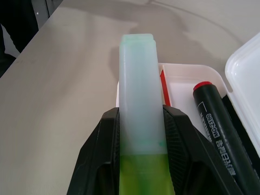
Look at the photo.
- The spot at 50,27 and the slim red-capped black marker at pixel 217,126: which is further from the camera?
- The spot at 50,27.
- The chunky mint-green highlighter at pixel 139,134 and the spot at 61,122: which is further from the camera?
- The spot at 61,122.
- The spot at 197,43 and the spot at 25,168: which is further from the camera?
- The spot at 197,43.
- The spot at 239,50 and the spot at 176,120: which is further from the camera?
- The spot at 239,50.
- distance the slim red-capped black marker at pixel 217,126 and the spot at 61,122
- Around 117mm.
- What's the distance between the chunky mint-green highlighter at pixel 139,134 and the spot at 197,43?
- Around 161mm.
- the depth at the spot at 91,147?
- Around 65mm.
